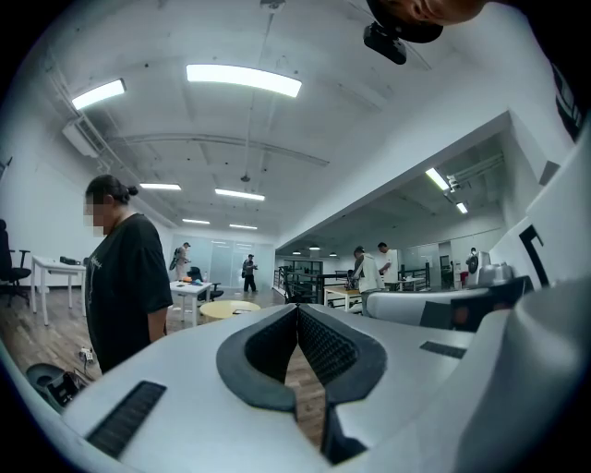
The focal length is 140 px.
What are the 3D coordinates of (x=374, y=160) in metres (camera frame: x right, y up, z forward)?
(1.079, 1.079, 1.667)

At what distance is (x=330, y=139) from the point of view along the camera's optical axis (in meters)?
2.384

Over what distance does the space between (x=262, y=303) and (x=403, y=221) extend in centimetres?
726.6

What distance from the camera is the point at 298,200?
4650 mm

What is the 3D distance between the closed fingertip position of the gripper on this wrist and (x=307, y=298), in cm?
214.2

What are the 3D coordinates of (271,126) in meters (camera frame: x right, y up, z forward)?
(-0.455, 1.988, 2.088)

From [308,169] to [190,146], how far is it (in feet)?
9.884

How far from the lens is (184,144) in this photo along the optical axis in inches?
92.86

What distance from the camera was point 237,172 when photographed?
3.605 meters

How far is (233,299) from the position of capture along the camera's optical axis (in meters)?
4.177

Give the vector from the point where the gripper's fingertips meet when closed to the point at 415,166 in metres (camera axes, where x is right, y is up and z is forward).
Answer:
(1.237, 0.801, 1.015)

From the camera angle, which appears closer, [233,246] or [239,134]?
[239,134]

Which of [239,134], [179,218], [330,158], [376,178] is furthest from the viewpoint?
[179,218]

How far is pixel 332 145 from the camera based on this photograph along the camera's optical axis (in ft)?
8.239

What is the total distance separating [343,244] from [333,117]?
6742 millimetres

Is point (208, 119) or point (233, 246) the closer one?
point (208, 119)

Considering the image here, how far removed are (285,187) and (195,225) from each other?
517.0 centimetres

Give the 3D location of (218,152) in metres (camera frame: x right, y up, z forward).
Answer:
(-1.910, 2.042, 2.812)

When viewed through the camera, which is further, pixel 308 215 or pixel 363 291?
pixel 308 215

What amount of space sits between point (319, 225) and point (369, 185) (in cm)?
166.3

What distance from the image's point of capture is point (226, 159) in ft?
10.032

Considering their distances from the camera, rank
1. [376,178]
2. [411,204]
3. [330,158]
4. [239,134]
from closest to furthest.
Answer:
[376,178], [239,134], [330,158], [411,204]

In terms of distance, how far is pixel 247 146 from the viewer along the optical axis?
2038mm

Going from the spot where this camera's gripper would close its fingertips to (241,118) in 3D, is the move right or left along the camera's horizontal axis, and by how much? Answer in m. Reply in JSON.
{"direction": "left", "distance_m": 0.971}

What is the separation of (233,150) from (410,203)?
604.8cm

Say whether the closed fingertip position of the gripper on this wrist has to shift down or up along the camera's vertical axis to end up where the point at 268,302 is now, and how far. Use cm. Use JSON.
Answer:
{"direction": "down", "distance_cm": 212.9}

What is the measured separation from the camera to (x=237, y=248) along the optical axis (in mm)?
6645
